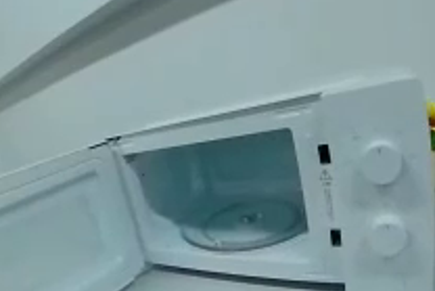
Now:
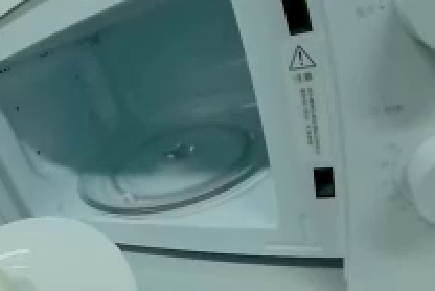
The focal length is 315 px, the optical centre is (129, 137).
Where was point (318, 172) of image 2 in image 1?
[333, 232]
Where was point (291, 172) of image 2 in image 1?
[320, 232]
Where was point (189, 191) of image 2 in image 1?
[257, 241]
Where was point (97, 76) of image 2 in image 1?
[192, 156]
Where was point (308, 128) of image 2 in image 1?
[328, 209]
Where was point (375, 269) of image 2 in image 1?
[359, 286]
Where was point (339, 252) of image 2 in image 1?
[343, 279]
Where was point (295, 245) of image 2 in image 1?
[321, 275]
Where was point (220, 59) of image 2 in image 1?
[284, 154]
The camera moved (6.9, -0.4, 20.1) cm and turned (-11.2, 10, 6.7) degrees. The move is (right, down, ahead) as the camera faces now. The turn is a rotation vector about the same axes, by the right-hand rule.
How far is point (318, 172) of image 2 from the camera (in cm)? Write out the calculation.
Match in image 1: (333, 232)
Lens distortion: too large to triangulate
Estimated depth ≈ 17.7 cm
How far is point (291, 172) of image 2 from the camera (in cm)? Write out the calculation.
Match in image 1: (320, 232)
Lens distortion: too large to triangulate
Estimated depth ≈ 18.7 cm
